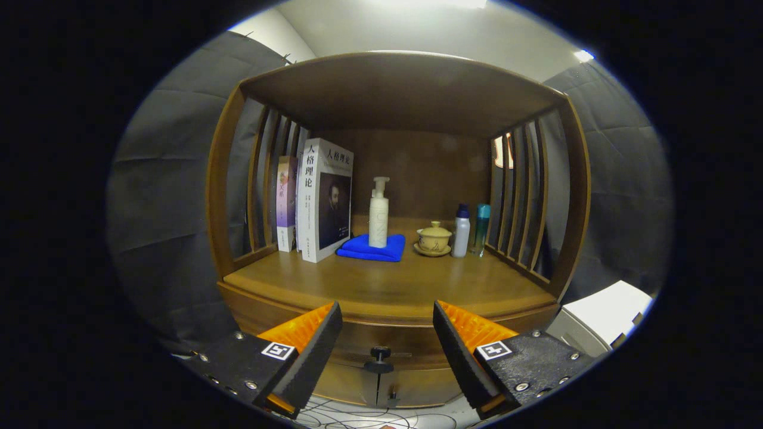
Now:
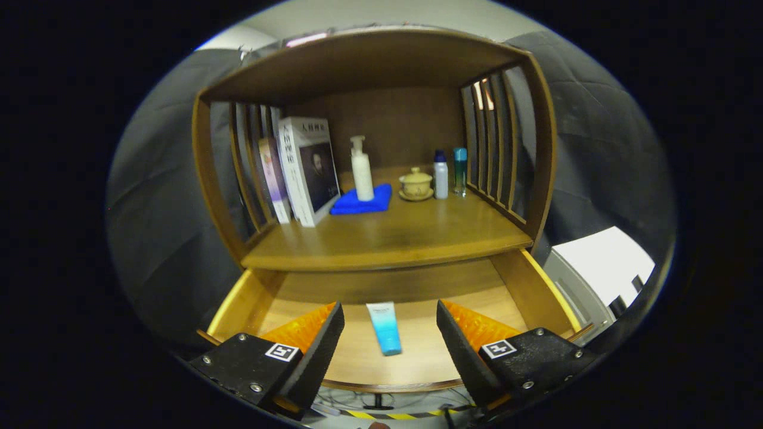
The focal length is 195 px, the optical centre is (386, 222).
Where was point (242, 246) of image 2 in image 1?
[230, 263]
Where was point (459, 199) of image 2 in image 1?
[476, 259]
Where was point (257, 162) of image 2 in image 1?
[272, 180]
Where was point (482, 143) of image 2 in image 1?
[508, 200]
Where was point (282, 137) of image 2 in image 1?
[305, 158]
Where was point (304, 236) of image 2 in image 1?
[302, 271]
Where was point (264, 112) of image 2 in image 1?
[293, 129]
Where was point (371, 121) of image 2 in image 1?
[397, 165]
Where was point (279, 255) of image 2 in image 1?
[269, 283]
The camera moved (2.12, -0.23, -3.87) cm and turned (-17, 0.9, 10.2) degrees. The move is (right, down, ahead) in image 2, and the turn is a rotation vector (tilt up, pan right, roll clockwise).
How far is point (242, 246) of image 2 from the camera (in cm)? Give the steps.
Match in image 1: (230, 263)
Lens distortion: too large to triangulate
Estimated depth ~ 29.4 cm
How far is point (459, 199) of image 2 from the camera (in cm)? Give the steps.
Match in image 1: (476, 259)
Lens distortion: too large to triangulate
Estimated depth ~ 45.3 cm
